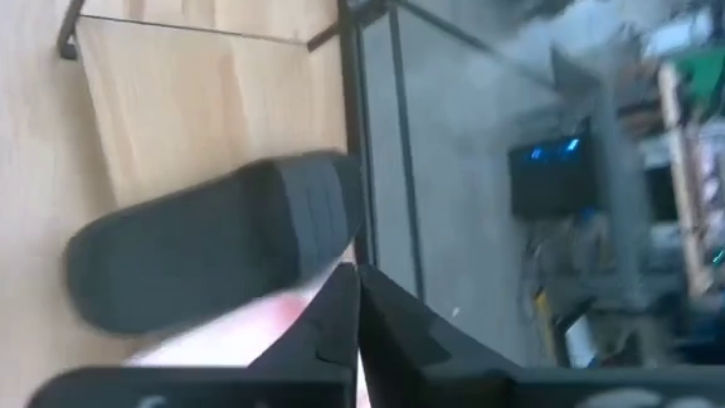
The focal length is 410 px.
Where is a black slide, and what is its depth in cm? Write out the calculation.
Pixel: (203, 248)
Edges: (71, 298), (360, 194)
Size in the image = √((360 − 71)² + (298 − 194)²) = 307 px
Physical size ≈ 20.9 cm
Distance from the camera = focal length × physical size / size in the image = 410 × 20.9 / 307 = 27.9 cm
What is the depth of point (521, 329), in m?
2.177
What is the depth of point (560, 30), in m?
2.902
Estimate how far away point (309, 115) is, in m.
0.374
